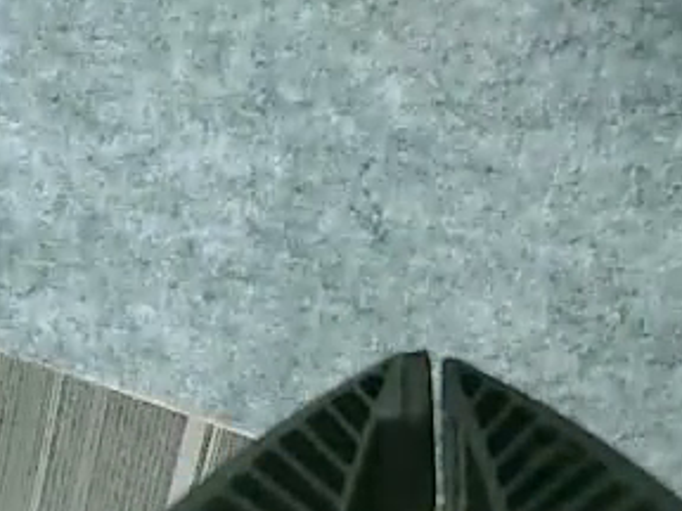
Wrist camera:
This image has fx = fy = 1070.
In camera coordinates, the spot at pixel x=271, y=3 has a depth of 20.3 cm.
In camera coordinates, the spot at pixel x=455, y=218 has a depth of 21.0 cm.
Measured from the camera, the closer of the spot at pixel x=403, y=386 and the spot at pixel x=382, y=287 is the spot at pixel x=403, y=386.
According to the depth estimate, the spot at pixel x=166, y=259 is 23.0 cm from the camera.
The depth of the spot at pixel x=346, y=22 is 20.1 cm.
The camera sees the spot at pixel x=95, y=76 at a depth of 21.8 cm.
